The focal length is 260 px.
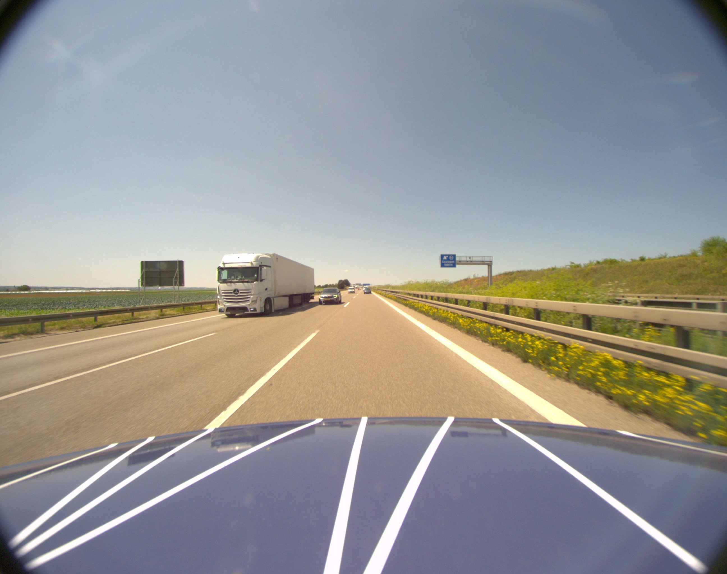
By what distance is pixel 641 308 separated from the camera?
18.4 ft

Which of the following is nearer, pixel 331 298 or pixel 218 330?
pixel 218 330

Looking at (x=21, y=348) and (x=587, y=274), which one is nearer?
(x=21, y=348)

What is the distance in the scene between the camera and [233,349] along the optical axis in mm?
7237

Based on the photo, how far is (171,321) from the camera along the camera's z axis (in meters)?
14.8

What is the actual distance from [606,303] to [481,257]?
52.5 metres

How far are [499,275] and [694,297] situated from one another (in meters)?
54.6

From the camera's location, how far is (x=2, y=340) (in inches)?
368

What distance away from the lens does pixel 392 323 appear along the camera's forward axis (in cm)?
1133

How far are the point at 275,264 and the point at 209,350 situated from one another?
35.5 ft

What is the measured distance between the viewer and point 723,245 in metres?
25.1

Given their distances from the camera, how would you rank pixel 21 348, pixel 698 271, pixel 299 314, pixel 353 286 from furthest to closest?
pixel 353 286
pixel 698 271
pixel 299 314
pixel 21 348

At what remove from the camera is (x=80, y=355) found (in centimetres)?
708

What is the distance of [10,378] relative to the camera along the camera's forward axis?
529 centimetres

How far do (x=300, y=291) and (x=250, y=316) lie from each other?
7723 mm

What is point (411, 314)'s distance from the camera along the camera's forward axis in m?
14.8

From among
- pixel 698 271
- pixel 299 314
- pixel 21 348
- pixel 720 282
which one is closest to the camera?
pixel 21 348

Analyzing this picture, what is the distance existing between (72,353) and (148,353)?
8.23 feet

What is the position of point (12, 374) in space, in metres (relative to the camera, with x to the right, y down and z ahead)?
(-7.66, 1.84, 5.55)

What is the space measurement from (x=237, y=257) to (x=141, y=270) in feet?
35.8

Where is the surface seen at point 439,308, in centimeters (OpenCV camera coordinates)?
(356, 87, 1212)

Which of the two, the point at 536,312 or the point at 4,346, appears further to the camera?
the point at 4,346

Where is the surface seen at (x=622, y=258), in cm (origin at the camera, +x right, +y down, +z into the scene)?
(3809, -464, 3775)
